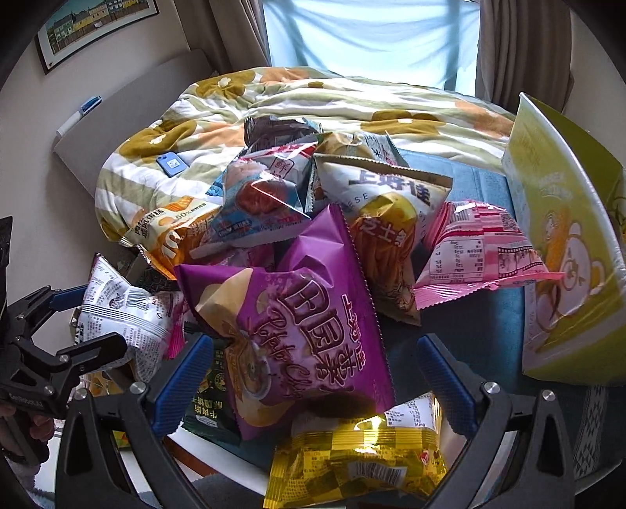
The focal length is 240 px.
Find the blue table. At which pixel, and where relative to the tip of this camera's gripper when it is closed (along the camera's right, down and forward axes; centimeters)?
(477, 183), offset (20.3, -14.1, 10.8)

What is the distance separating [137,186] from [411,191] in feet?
2.629

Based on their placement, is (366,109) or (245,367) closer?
(245,367)

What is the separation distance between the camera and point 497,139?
1.718 feet

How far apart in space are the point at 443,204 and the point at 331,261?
10.7 centimetres

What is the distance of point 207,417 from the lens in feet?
0.505

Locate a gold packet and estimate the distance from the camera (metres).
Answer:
(360, 458), 0.089 metres

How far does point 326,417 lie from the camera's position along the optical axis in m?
0.119

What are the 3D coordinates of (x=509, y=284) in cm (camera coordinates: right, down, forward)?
(12.9, 1.2, 12.1)

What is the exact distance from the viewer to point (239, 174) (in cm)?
18.7

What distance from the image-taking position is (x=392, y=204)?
0.472 ft

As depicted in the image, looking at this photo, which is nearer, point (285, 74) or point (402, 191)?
point (402, 191)

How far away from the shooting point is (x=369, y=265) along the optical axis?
0.508ft

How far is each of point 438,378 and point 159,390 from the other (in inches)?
4.31

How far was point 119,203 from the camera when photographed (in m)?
0.580

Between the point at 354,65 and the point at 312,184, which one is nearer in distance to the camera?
the point at 312,184

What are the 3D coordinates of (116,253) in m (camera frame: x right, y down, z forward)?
(-0.790, -0.055, 0.722)

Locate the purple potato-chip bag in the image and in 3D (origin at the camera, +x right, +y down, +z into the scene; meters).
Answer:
(297, 325), at (-0.008, 0.028, 0.115)

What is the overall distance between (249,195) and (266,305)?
9.7 cm

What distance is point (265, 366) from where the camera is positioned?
117mm

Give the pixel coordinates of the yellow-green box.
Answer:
[567, 250]
